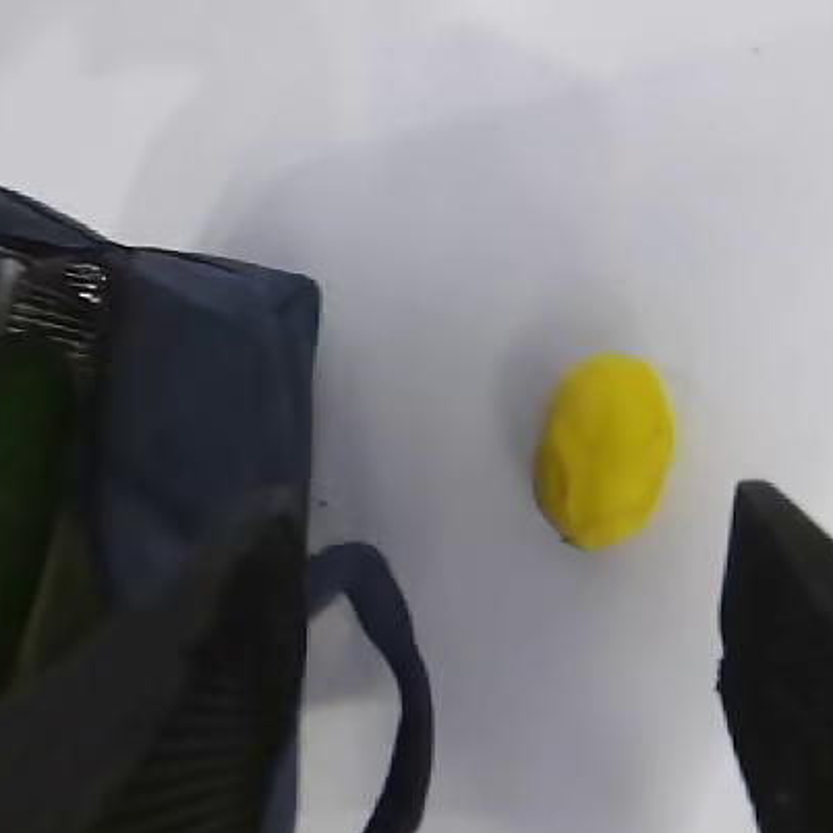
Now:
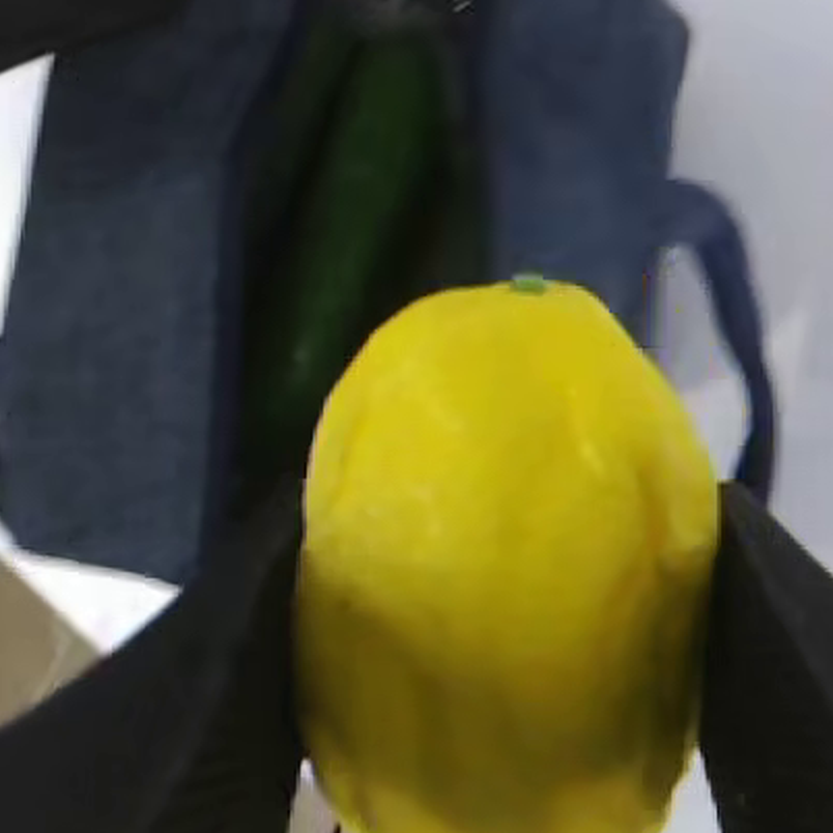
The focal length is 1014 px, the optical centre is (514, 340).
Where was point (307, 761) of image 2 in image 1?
on the gripper
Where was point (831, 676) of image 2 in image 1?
on the gripper
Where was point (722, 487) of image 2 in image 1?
on the gripper
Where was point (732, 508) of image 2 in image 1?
on the gripper
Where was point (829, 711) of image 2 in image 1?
on the gripper
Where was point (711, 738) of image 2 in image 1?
on the gripper
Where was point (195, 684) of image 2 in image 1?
on the gripper
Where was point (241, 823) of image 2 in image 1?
on the gripper
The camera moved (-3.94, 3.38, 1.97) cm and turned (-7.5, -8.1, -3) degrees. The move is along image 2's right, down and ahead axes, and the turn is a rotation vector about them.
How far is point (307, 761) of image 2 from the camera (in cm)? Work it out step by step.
Same point in image 1: it moves with the camera, so can't triangulate
Depth by eye ~ 10.7 cm
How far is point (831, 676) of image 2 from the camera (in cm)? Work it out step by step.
Same point in image 1: it moves with the camera, so can't triangulate
Depth by eye ~ 7.8 cm
